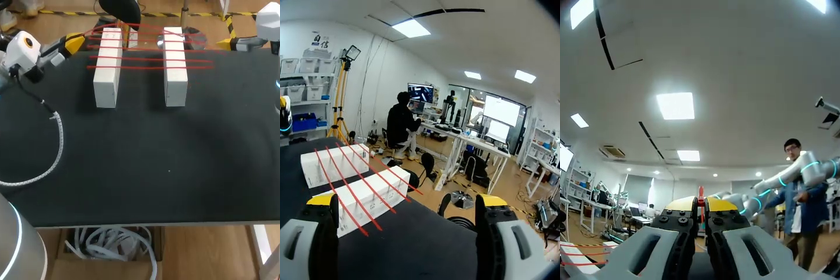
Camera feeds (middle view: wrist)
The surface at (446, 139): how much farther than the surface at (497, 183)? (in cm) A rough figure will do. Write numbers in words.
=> two hundred twenty-eight centimetres
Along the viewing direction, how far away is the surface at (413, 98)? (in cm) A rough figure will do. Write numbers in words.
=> two hundred sixty centimetres
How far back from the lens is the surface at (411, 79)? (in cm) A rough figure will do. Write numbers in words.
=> three hundred sixty centimetres
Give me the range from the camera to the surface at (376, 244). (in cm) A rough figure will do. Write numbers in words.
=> twenty centimetres
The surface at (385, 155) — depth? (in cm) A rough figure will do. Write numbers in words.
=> two hundred twenty-five centimetres
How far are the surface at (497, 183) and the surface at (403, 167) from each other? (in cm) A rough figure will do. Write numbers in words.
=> one hundred ninety centimetres
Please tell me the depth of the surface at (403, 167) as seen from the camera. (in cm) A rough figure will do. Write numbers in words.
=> two hundred five centimetres
